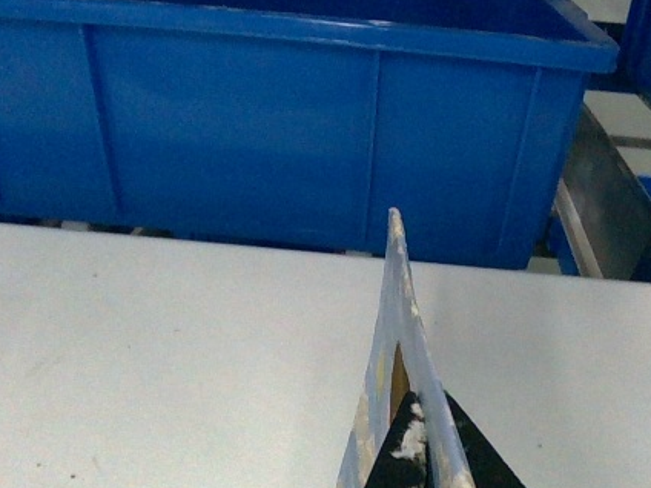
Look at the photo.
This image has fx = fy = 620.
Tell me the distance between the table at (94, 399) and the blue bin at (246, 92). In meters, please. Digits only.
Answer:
0.212
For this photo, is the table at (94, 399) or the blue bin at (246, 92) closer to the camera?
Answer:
table
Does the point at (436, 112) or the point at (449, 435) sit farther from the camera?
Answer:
point at (436, 112)
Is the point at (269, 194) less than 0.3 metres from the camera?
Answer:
No.
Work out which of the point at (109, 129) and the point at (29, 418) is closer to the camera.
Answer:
point at (29, 418)
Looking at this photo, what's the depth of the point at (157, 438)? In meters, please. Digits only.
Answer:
0.300
